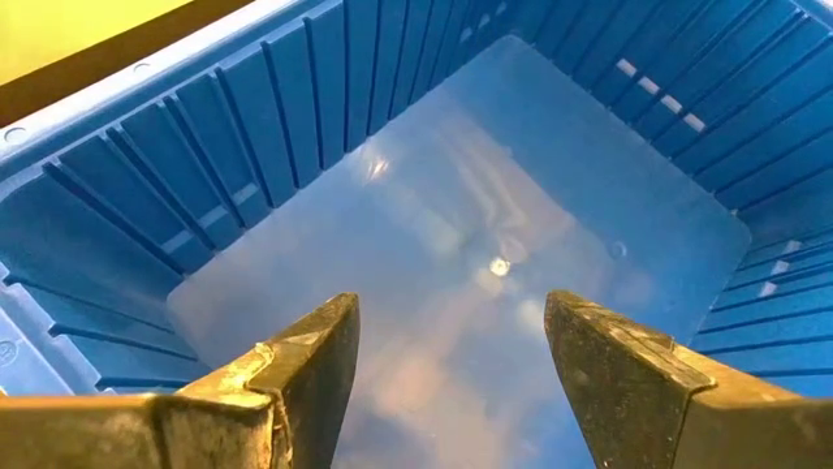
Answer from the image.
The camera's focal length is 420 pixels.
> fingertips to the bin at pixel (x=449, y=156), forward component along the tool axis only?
29.0cm along the approach axis.
